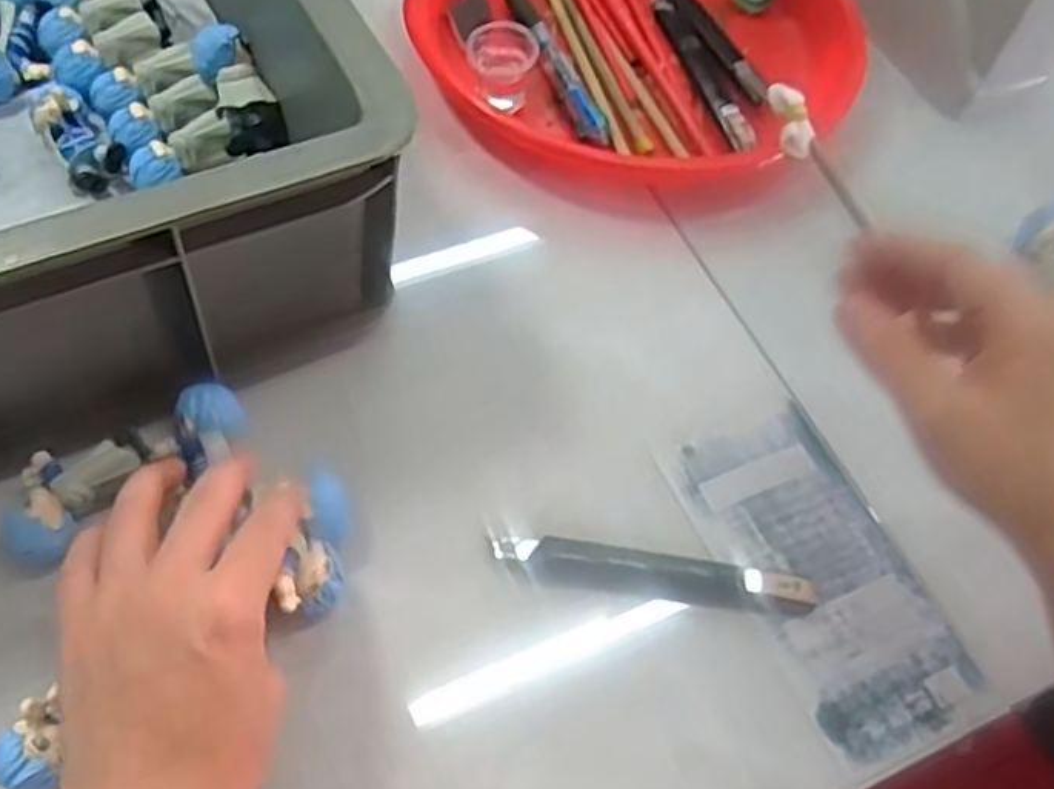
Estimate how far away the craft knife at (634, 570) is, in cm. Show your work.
Edges: (492, 553), (818, 599)
Actual size across the line of sight ≈ 13.9 cm
Size in the image = sqrt((818 - 492)^2 + (599 - 553)^2) = 329 px
Focal length ≈ 920 px
Distance = focal length * actual size / size in the image = 920 * 13.9 / 329 = 38.9 cm
